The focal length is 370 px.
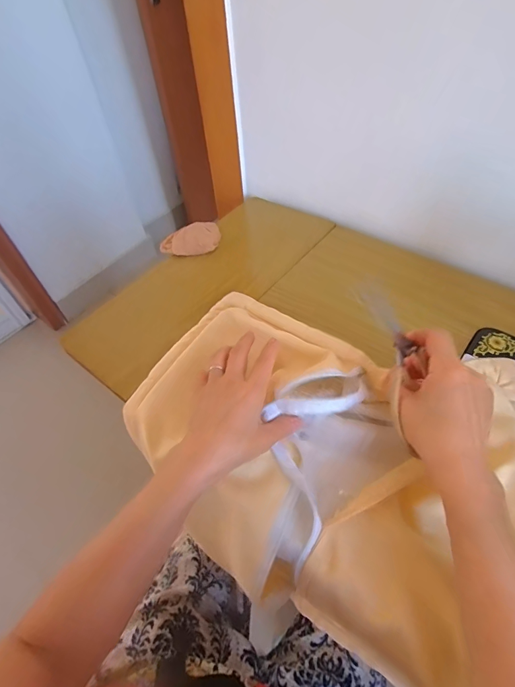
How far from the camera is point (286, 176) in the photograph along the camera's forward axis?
0.69m

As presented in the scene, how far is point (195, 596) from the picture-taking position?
1.649 feet

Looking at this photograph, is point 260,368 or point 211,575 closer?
point 260,368

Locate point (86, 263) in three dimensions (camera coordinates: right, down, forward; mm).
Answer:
(-814, -378, 1752)

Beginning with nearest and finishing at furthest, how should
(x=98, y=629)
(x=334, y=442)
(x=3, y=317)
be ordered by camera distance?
(x=98, y=629) → (x=334, y=442) → (x=3, y=317)

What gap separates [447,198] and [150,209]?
5.007ft

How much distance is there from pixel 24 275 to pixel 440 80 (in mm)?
1552

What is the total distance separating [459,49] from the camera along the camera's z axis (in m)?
0.55

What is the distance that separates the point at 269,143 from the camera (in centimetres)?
65.2

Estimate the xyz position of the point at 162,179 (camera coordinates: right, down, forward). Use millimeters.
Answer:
(-456, -789, 1773)

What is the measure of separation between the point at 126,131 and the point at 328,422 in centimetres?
171.7

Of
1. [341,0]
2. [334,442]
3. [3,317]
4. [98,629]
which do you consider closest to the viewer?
[98,629]

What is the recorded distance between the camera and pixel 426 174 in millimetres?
632

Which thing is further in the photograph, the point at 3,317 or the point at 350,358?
the point at 3,317

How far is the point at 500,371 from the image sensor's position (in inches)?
15.52

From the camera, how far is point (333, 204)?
0.70 metres

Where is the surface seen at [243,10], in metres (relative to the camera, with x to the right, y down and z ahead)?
(-0.020, -0.460, 0.509)

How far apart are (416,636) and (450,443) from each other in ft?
0.47

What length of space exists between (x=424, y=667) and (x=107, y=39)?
1.85 meters

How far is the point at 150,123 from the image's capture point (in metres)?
1.60

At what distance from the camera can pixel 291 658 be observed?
0.48 metres

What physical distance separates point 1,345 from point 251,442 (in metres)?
1.60

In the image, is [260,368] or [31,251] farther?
[31,251]
